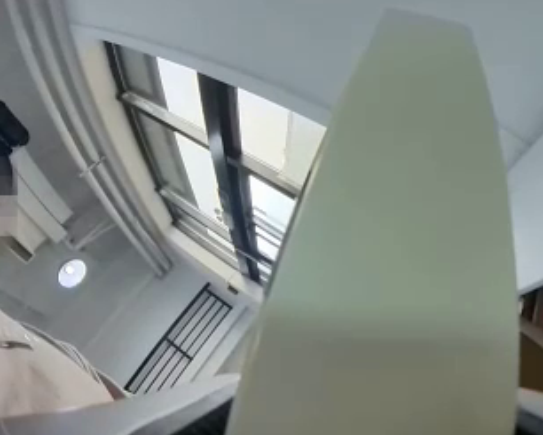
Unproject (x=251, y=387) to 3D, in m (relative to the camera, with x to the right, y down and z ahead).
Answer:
(-0.007, 0.042, 0.060)

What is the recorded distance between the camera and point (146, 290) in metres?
6.00

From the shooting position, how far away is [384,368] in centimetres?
5.4

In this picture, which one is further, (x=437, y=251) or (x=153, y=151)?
(x=153, y=151)

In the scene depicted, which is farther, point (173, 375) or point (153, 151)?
point (173, 375)

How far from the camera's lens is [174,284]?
19.810ft

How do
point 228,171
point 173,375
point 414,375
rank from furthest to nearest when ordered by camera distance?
point 173,375, point 228,171, point 414,375

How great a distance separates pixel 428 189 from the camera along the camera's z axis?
0.08m

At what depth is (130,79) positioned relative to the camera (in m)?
3.20

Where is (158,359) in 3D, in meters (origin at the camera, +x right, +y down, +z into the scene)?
(-2.486, 2.847, 5.182)

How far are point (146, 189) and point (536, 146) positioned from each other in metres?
5.08

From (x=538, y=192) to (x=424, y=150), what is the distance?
69.2cm

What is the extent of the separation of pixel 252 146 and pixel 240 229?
132.3 cm

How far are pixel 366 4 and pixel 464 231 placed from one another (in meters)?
1.05

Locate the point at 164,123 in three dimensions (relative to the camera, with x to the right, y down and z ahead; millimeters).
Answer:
(-1191, -1016, 2916)

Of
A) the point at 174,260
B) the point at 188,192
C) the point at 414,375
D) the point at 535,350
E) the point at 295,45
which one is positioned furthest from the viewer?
the point at 174,260

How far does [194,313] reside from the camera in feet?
18.59

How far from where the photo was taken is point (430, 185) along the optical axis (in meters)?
0.08

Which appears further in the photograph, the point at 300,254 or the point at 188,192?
the point at 188,192

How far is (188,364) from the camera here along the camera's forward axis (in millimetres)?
5077

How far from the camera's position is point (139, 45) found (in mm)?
1765

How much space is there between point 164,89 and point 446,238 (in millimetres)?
3333

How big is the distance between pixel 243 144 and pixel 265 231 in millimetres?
1128
